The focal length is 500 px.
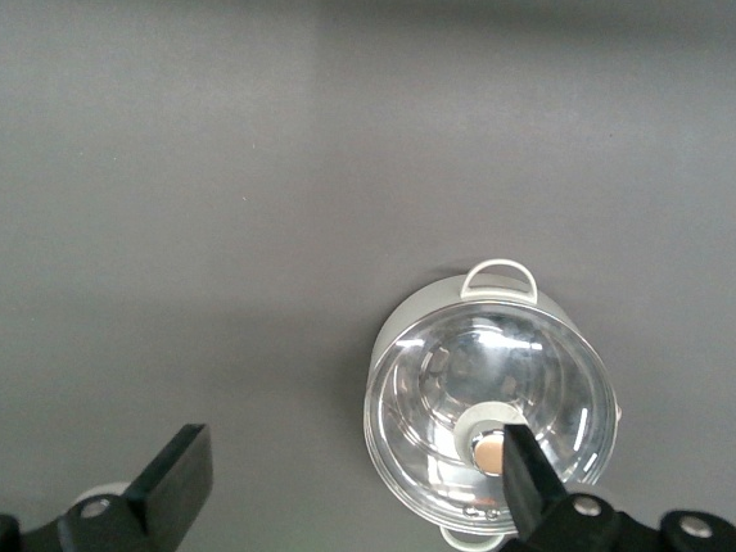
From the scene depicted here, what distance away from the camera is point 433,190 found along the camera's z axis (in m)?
0.568

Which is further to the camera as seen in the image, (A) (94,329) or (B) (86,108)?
(A) (94,329)

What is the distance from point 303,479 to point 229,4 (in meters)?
0.583

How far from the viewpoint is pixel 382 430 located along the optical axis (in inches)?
19.24

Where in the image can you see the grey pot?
[490,398]

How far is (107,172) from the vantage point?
601 millimetres

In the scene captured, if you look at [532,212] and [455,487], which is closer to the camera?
[455,487]

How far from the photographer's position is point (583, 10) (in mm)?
518

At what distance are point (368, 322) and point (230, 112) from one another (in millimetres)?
294

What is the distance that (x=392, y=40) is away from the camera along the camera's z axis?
1.777 feet

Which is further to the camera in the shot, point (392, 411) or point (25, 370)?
point (25, 370)

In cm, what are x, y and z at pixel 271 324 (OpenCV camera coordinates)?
(-11.8, 5.9, 61.6)

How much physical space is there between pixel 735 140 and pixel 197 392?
0.698 meters

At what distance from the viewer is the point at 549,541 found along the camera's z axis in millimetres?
93

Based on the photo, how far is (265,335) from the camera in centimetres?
62.0

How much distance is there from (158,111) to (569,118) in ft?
1.543

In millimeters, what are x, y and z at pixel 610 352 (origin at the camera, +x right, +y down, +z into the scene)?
(288, 91, 583)

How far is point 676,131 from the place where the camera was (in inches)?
20.88
